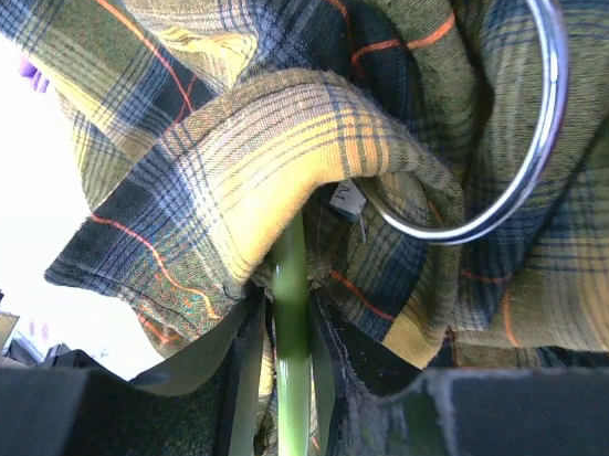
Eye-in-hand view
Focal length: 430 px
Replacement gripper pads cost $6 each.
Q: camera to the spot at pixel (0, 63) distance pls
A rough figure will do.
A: 67 cm
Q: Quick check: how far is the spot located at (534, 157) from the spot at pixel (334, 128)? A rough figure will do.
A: 5 cm
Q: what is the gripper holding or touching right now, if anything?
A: a green rod-like object
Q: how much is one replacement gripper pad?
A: One replacement gripper pad costs $6.
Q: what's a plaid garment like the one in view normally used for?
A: It's normally worn as clothing on the body.
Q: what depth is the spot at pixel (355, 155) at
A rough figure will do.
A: 10 cm
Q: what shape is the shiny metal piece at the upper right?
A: a curved, rounded arc
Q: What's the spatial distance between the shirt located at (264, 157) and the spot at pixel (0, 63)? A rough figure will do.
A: 78 cm
